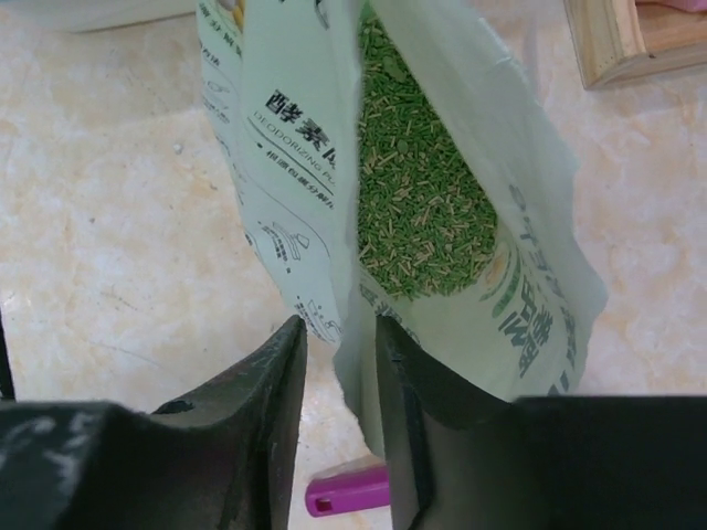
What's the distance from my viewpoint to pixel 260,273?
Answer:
0.346 m
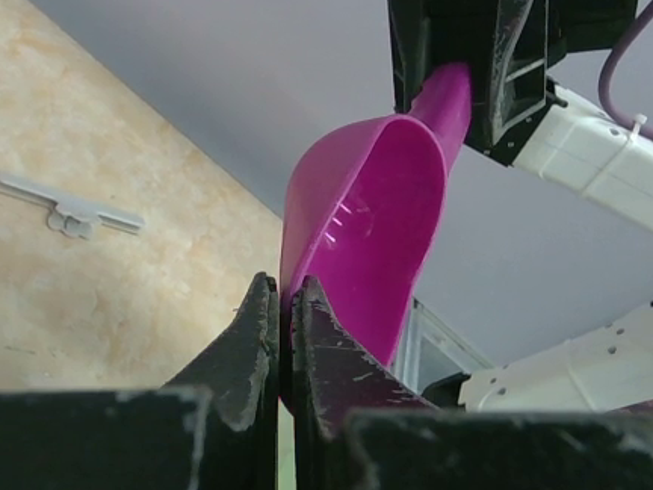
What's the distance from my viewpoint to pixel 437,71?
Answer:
0.294 m
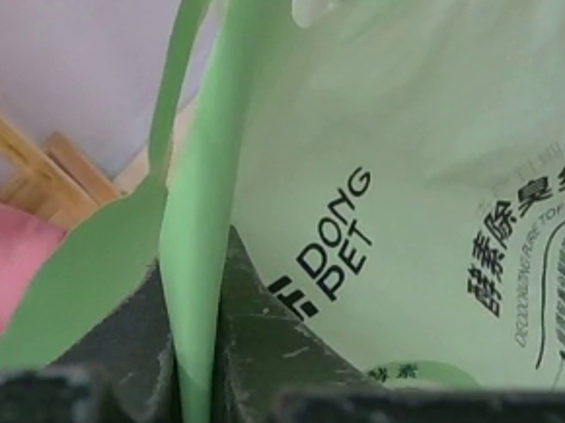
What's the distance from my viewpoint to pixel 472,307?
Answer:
0.186 m
